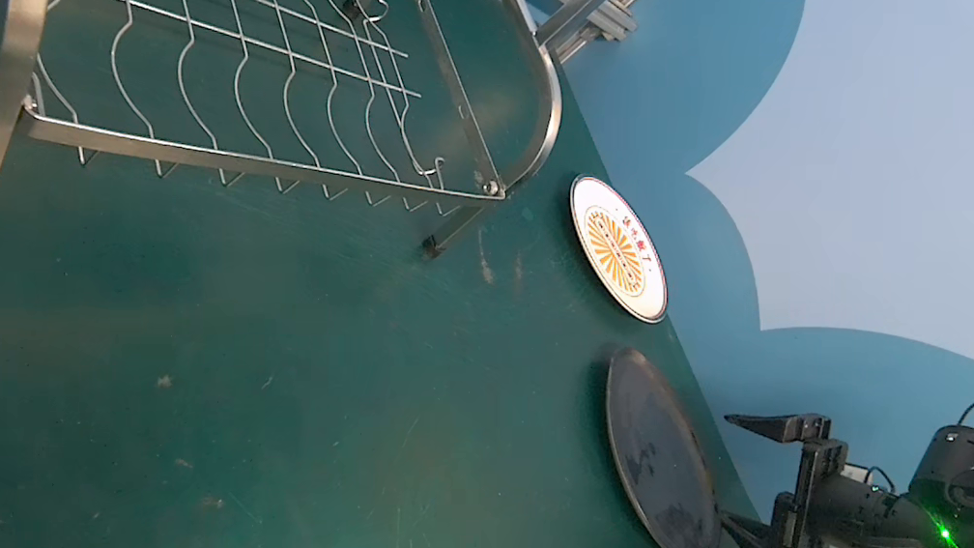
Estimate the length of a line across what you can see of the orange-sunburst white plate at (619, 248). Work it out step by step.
Real size ≈ 17.4 cm
Opposite edges: (579, 176), (658, 322)
Size in the image = √((658 - 579)² + (322 - 176)²) = 166 px
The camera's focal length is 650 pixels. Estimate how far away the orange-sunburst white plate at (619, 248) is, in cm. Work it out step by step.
Distance = focal length · real size / size in the image = 650 · 17.4 / 166 = 68.1 cm
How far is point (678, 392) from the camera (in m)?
0.71
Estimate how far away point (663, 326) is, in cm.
75.4
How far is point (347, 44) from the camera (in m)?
0.53
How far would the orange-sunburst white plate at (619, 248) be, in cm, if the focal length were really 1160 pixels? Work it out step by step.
Distance = focal length · real size / size in the image = 1160 · 17.4 / 166 = 121.6 cm
